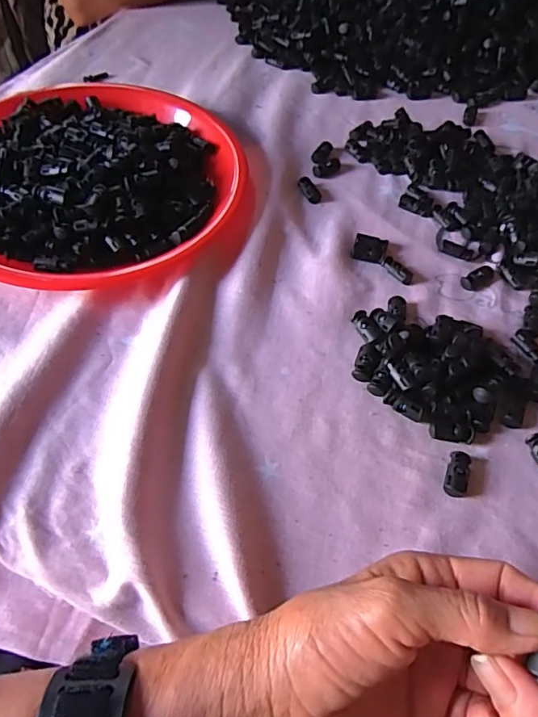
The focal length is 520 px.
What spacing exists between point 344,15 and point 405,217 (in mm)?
286

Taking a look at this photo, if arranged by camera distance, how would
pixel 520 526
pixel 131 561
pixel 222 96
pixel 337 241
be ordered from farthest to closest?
pixel 222 96
pixel 337 241
pixel 520 526
pixel 131 561

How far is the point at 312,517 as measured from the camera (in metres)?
0.311

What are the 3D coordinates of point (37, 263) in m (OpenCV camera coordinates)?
(-0.169, -0.070, 0.377)

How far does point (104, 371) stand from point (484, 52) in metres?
0.551

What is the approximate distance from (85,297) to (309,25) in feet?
1.373

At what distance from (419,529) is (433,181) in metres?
0.321

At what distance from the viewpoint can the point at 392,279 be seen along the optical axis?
415 millimetres

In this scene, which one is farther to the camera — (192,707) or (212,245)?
(212,245)

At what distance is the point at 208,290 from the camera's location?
1.274ft

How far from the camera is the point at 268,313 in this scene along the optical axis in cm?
38.9

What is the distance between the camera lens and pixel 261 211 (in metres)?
0.431

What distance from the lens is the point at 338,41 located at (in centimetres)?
56.3

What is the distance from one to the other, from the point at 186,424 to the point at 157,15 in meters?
0.544

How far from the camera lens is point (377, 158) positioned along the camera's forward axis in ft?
1.611

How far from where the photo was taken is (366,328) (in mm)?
381

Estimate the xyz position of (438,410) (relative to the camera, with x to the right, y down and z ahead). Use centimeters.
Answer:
(11.3, 3.4, 34.5)

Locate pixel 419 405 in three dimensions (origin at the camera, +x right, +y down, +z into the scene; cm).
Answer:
(10.0, 3.0, 34.2)

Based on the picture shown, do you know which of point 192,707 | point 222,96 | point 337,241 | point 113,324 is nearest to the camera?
point 192,707

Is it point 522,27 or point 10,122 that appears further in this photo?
point 522,27

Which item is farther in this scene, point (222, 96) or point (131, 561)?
point (222, 96)

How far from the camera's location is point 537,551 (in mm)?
308

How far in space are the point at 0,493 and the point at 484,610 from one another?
0.259m
